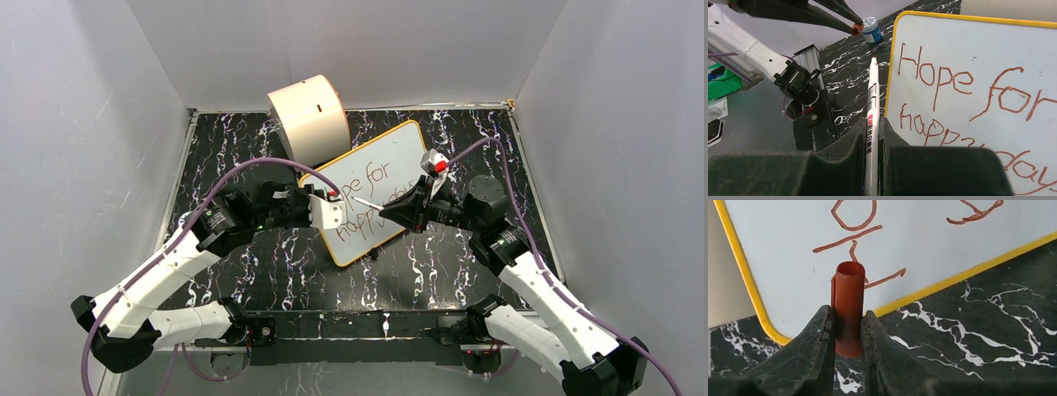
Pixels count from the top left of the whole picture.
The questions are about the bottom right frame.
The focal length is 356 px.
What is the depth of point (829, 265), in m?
0.24
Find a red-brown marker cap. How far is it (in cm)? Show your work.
Pixel: (848, 297)
Edges: (833, 308), (863, 309)
Size in the image = √((863 − 833)² + (309 − 308)²) = 30 px
Actual size ≈ 1.2 cm
Depth = focal length × actual size / size in the image = 356 × 1.2 / 30 = 14.2 cm
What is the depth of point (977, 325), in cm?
38.6
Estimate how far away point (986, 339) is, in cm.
38.2
